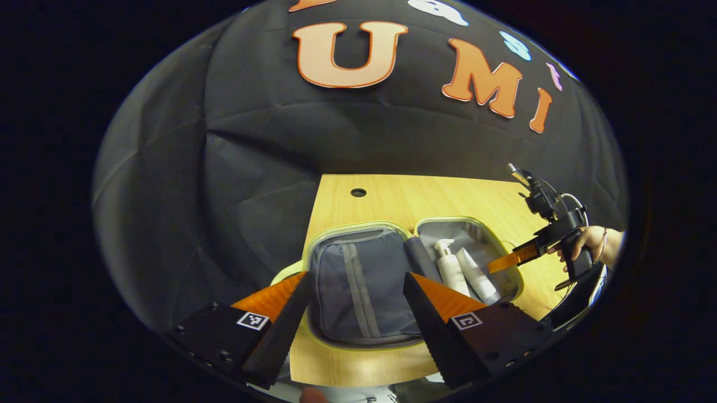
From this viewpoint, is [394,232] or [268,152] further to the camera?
[268,152]

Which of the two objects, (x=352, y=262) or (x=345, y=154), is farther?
(x=345, y=154)

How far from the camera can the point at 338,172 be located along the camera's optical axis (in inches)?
28.65

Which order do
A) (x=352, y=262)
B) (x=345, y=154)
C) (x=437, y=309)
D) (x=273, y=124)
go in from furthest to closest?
(x=345, y=154), (x=273, y=124), (x=352, y=262), (x=437, y=309)

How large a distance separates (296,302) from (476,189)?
90.3cm

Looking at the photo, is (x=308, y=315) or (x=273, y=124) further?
(x=273, y=124)

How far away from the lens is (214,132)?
42.6 centimetres

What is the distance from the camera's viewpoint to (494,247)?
0.36 metres

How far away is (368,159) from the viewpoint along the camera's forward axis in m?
0.68

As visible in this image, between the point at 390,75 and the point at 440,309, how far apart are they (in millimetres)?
608

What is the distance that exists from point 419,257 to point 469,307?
275 mm

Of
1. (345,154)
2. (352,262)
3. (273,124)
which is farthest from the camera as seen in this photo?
(345,154)

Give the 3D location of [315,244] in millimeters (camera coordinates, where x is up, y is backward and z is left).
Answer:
(-101, -380, 93)

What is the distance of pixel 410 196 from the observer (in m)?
0.67

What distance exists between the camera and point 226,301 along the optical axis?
0.56 meters

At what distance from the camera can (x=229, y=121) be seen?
1.409ft

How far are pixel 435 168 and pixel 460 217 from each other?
35.2 centimetres

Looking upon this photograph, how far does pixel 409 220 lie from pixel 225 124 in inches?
28.85

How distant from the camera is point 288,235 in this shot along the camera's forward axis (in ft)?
2.74

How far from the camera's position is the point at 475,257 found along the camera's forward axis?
1.292 feet

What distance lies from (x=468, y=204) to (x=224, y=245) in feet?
3.43

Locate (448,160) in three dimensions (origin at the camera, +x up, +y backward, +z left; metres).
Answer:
(0.214, -0.678, -0.389)

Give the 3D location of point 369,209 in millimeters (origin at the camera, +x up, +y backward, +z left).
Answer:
(-18, -595, -41)
